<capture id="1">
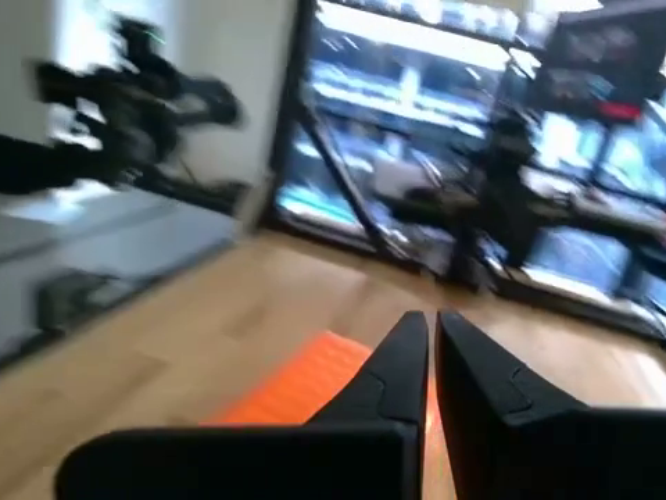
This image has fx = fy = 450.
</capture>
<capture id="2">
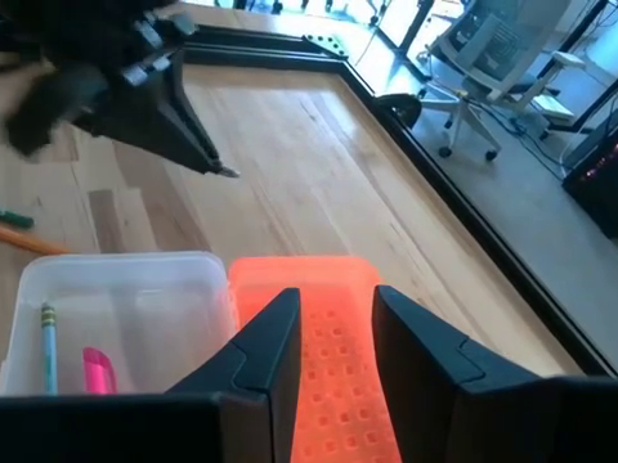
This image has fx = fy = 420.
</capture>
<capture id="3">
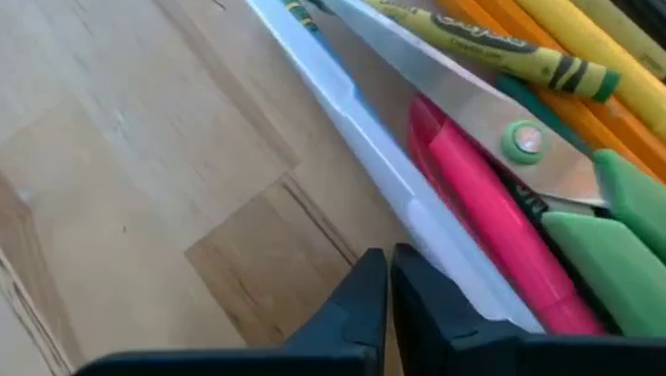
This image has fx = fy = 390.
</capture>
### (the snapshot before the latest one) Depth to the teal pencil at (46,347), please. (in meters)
roughly 0.26 m

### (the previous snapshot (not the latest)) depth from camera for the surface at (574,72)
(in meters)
roughly 3.40 m

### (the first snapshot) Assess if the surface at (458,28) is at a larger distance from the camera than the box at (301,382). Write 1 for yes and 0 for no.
1

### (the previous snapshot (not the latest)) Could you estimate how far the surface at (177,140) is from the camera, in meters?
roughly 0.27 m

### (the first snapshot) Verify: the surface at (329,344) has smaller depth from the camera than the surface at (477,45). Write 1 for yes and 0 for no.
1

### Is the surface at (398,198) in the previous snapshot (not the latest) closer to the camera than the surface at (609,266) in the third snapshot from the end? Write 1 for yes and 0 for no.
1

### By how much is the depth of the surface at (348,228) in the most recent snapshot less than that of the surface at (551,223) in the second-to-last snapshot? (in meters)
2.24 m

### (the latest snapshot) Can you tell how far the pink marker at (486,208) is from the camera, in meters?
roughly 0.08 m

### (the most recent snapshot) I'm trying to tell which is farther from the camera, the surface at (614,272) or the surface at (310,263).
the surface at (310,263)

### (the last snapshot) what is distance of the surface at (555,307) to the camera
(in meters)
roughly 0.08 m

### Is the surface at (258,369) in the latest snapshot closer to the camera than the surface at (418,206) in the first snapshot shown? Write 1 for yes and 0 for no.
1

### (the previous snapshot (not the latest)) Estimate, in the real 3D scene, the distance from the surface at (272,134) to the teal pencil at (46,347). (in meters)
roughly 0.34 m

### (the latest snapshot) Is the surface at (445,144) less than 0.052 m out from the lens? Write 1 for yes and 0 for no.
0

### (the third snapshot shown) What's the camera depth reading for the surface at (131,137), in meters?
roughly 0.11 m

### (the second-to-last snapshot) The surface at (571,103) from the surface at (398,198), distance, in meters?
roughly 3.53 m

